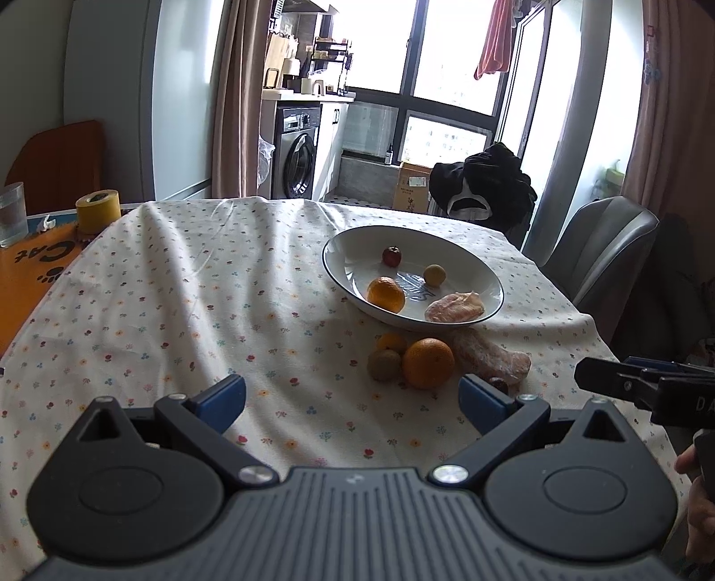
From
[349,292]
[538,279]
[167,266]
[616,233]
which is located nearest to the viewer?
[349,292]

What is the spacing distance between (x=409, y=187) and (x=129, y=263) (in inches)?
93.95

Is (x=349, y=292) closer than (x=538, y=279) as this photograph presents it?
Yes

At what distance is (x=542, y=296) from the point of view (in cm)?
43.7

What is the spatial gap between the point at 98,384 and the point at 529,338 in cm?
43.8

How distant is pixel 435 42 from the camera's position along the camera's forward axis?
210.0cm

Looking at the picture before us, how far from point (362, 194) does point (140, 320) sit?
9.226 feet

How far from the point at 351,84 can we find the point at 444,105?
2.766 feet

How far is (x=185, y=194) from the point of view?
3.411ft

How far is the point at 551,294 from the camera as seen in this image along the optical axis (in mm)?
446

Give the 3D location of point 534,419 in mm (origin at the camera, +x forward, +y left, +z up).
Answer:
(77, -50, -33)

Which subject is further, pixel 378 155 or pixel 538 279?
pixel 378 155

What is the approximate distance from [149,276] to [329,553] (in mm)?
382

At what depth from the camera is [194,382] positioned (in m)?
0.23

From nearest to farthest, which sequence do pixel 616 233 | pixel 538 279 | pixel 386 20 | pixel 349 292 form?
pixel 349 292, pixel 538 279, pixel 616 233, pixel 386 20

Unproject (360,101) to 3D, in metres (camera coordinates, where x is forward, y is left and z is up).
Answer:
(2.576, -0.069, 1.739)

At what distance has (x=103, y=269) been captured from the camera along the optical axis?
32.7 centimetres

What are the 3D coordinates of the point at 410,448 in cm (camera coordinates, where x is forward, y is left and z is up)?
(22.1, -4.2, -10.8)

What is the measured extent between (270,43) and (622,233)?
1744mm

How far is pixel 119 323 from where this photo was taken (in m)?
0.27

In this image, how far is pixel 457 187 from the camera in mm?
1239

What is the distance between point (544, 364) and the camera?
0.32m

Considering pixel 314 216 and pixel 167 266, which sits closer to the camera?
pixel 167 266
